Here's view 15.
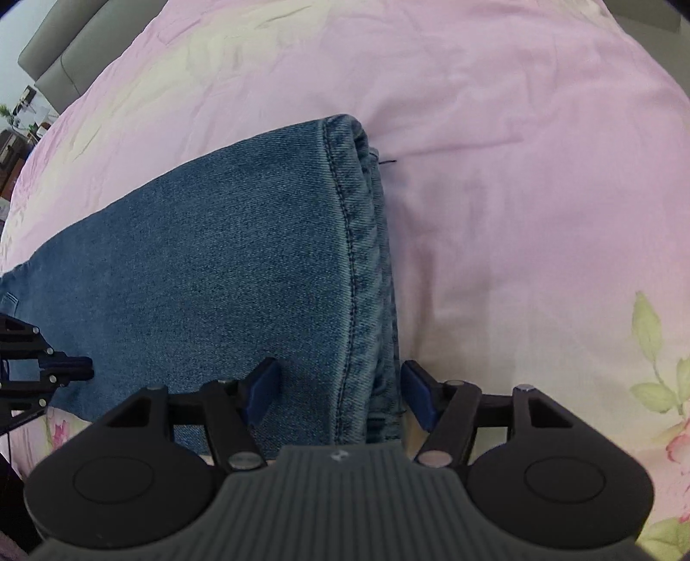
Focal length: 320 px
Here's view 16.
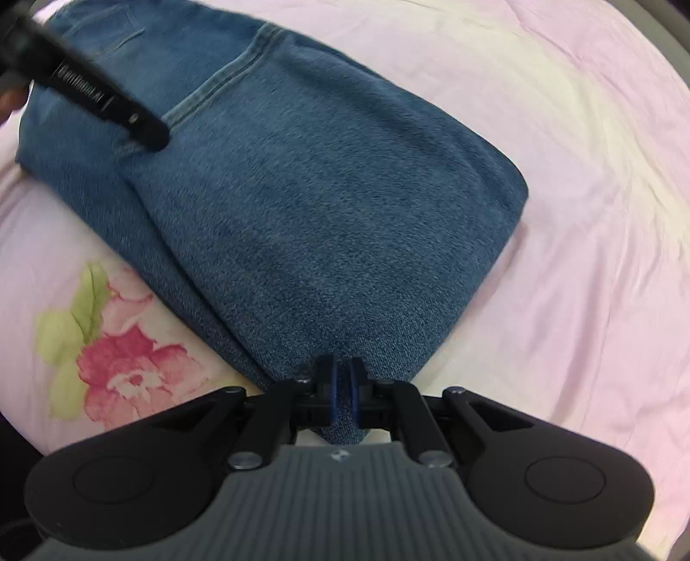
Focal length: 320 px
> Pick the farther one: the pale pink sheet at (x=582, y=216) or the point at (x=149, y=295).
The pale pink sheet at (x=582, y=216) lies farther out.
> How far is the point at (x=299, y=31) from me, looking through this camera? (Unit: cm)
It's roughly 24.0 cm from the lens.
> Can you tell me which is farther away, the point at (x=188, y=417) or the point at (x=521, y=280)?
I'd go with the point at (x=521, y=280).
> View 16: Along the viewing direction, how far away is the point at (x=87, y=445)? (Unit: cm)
It's 4.9 cm away.
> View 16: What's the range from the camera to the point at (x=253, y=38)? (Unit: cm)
The camera is 21.9 cm from the point at (x=253, y=38).
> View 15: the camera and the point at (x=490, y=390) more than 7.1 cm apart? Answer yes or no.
Yes.
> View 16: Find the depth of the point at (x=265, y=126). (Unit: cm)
18.9 cm, roughly.
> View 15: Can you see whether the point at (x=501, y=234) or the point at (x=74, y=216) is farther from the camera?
It would be the point at (x=74, y=216).
